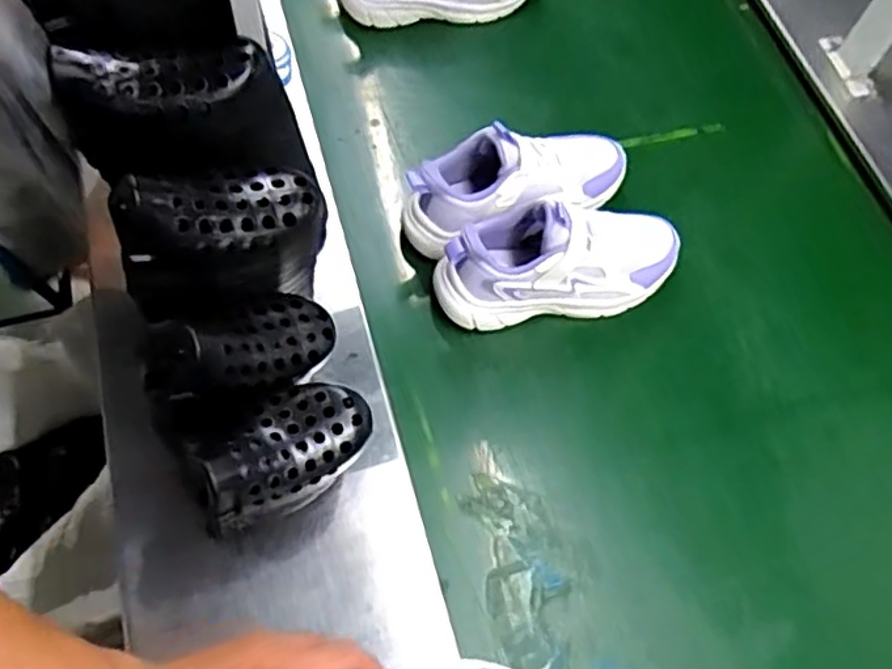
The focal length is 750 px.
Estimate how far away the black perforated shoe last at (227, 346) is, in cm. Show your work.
Edge pixels: (144, 372), (336, 329)
Actual size across the line of sight: about 13.6 cm
Size in pixels = sqrt((336 - 144)^2 + (372 - 329)^2) = 197 px
Distance = focal length * actual size / size in pixels = 750 * 13.6 / 197 = 51.8 cm
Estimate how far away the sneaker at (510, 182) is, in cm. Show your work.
Edge pixels: (401, 220), (624, 148)
Actual size across the line of sight: about 22.7 cm
Size in pixels = sqrt((624 - 401)^2 + (220 - 148)^2) = 234 px
Distance = focal length * actual size / size in pixels = 750 * 22.7 / 234 = 72.8 cm
